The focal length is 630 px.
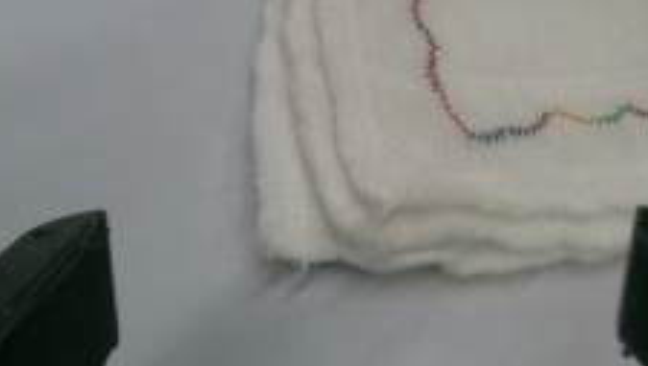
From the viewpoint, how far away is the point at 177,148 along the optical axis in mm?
169

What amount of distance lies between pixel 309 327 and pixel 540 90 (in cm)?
10.0

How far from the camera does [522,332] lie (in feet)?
0.533

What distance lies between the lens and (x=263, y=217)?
0.522 ft

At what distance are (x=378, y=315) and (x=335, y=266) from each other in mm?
17

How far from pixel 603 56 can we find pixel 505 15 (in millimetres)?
34

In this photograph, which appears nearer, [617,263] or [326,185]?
[326,185]

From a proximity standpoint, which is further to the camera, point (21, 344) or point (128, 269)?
point (128, 269)

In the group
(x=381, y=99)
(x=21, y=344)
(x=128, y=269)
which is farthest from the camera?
(x=381, y=99)

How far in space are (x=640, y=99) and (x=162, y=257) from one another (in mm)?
149

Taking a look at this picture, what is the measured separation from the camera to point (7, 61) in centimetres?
17.2

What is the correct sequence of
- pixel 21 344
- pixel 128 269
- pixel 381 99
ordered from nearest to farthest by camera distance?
pixel 21 344 → pixel 128 269 → pixel 381 99

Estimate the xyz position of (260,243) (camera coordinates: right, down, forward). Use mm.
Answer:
(-16, 16, 159)

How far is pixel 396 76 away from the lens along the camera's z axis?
0.179 m

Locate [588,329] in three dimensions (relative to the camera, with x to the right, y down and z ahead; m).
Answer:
(0.070, 0.039, 0.167)

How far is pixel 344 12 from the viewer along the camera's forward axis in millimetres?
188

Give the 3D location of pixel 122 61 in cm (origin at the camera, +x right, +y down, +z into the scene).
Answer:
(-5.9, -3.5, 18.0)

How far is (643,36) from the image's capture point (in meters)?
0.208

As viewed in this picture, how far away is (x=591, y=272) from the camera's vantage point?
17.7cm

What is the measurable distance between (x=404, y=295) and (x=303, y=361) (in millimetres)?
32

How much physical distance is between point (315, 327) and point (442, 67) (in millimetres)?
84

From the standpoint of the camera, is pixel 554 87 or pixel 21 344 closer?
pixel 21 344

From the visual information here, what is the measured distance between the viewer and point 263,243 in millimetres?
158
